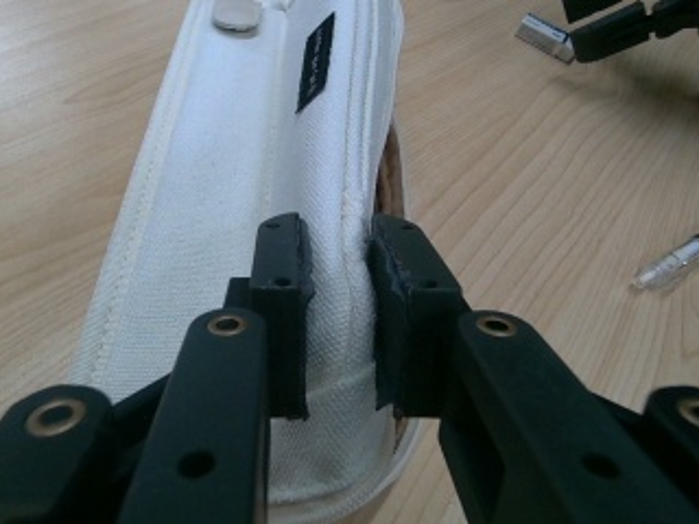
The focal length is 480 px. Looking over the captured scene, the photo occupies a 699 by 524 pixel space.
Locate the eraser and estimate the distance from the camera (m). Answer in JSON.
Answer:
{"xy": [542, 33], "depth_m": 0.343}

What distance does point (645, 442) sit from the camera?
65mm

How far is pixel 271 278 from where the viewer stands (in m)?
0.084

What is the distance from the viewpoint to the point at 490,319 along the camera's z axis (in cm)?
8.0

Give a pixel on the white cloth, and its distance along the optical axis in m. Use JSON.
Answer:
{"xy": [247, 164], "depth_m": 0.204}

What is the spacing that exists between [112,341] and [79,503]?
123 millimetres

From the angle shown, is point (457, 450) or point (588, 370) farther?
point (588, 370)

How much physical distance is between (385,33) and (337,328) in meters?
0.116

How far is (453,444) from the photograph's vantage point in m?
0.080

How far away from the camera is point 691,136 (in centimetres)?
33.6

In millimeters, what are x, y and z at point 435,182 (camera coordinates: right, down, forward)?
(44, -41, 249)

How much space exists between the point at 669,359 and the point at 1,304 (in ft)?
0.913

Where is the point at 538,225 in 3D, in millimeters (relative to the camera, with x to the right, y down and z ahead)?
(96, -18, 252)

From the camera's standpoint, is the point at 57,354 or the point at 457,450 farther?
the point at 57,354

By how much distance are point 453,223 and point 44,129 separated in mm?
194

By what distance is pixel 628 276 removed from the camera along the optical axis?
0.816ft

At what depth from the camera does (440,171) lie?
0.253 meters

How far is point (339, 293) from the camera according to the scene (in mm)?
102

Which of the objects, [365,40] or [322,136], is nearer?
[322,136]
